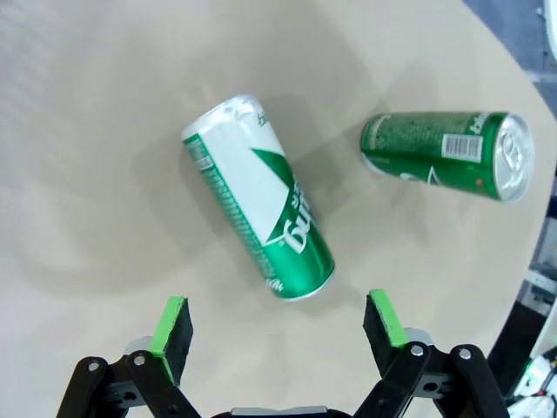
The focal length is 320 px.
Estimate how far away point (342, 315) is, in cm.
28.4
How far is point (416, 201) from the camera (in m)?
0.284
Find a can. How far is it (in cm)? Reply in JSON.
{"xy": [235, 148], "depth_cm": 17.0}
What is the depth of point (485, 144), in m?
0.136
